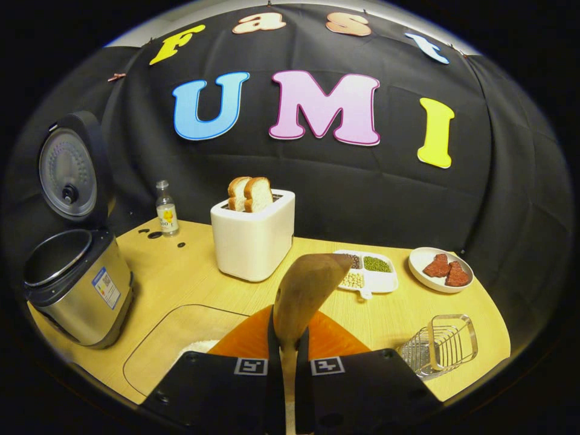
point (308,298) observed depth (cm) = 8.0
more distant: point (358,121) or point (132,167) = point (132,167)
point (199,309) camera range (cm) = 28.5
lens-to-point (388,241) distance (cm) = 66.4
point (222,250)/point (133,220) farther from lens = point (133,220)
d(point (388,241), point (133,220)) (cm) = 112.1
